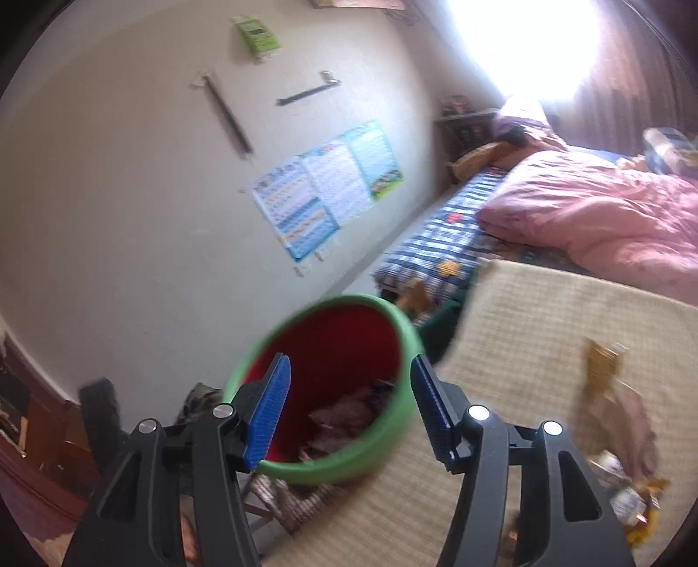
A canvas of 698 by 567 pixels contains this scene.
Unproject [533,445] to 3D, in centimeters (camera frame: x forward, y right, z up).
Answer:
(5.5, 5.3, -4.4)

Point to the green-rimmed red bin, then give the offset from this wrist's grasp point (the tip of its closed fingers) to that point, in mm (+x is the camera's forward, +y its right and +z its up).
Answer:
(383, 454), offset (79, 29, -106)

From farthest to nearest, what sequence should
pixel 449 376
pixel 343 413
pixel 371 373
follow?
1. pixel 371 373
2. pixel 343 413
3. pixel 449 376

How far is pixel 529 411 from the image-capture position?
0.643ft

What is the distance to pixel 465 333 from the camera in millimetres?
298

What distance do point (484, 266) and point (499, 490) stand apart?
1.242 feet

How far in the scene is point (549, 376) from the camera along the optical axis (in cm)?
20.8

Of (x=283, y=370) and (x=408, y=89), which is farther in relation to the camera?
(x=408, y=89)

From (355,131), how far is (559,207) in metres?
1.539

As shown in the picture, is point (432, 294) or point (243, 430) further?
point (432, 294)

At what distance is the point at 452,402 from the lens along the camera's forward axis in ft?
0.255

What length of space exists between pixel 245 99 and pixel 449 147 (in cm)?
209.5

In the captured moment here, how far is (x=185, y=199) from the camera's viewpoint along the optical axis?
1.167 m

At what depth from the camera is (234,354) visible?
5.100ft

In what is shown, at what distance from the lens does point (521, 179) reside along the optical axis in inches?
33.15

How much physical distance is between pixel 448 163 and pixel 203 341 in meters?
2.726

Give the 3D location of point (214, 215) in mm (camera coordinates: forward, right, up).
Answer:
(1295, -743, 433)

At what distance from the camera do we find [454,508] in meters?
0.163
